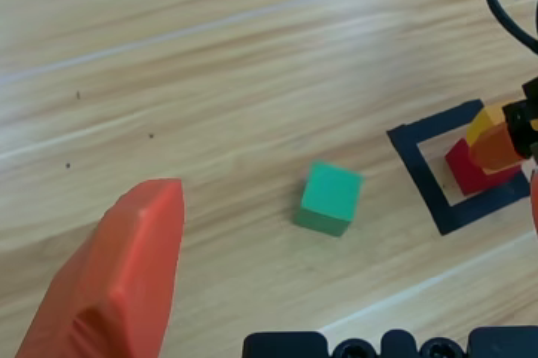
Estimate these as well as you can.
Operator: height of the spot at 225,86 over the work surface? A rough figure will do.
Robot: Its height is 0 cm.
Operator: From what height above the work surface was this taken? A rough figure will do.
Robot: The camera is at 44 cm.
